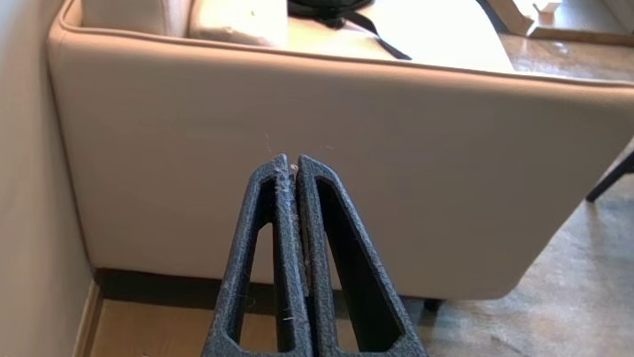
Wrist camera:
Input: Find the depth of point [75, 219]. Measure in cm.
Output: 95.9
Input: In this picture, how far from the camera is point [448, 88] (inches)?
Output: 31.9
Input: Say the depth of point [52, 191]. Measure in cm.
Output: 81.3
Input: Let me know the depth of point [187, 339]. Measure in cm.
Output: 116.7
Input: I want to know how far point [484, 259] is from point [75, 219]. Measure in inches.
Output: 29.0
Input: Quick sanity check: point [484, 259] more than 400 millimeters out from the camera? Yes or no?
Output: yes
